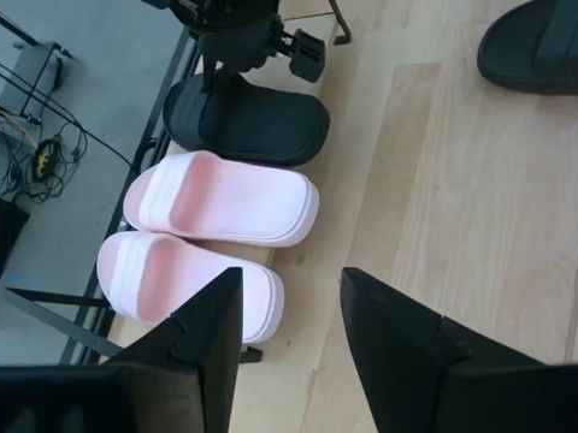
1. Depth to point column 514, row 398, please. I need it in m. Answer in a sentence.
Point column 514, row 398 lies at roughly 0.047 m from the camera.
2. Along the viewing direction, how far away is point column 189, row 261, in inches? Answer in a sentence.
Point column 189, row 261 has a depth from the camera of 15.7 in.
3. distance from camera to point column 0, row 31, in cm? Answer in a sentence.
The estimated depth of point column 0, row 31 from the camera is 266.5 cm.
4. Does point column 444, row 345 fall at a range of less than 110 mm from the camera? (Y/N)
Y
